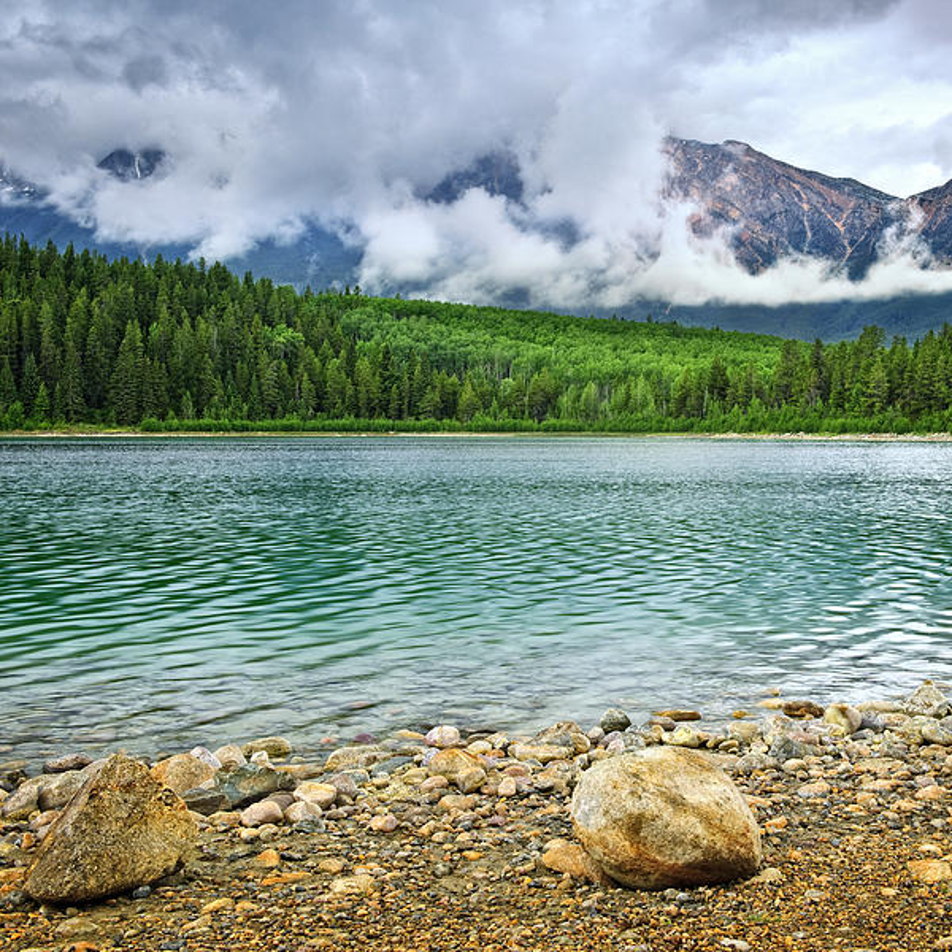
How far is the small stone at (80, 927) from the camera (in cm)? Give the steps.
Endpoints: (54, 931), (100, 931)
True span ~ 37.8 cm
Span in pixels = 100 - 54 = 46 px
Focal length ~ 930 px
Distance from the camera = focal length * true span / span in pixels = 930 * 37.8 / 46 = 764.2 cm
